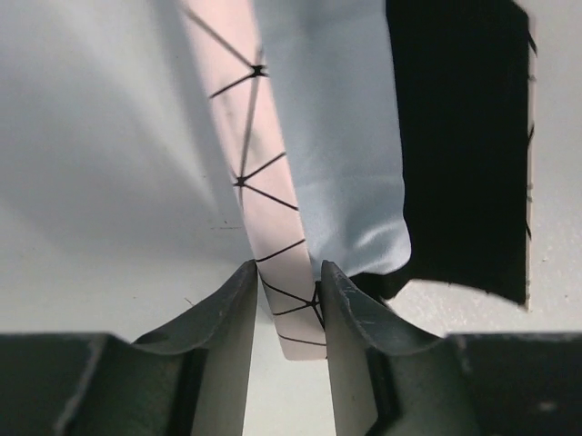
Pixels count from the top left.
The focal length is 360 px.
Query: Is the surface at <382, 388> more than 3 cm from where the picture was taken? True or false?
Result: true
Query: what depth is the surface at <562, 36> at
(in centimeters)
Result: Around 16.0 cm.
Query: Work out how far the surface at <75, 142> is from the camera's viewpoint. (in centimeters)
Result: Approximately 13.0 cm.
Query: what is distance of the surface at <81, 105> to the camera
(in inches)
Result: Its depth is about 5.0 in.
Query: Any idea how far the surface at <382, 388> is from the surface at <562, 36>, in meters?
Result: Approximately 0.187 m.
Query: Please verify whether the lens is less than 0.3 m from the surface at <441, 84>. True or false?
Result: true
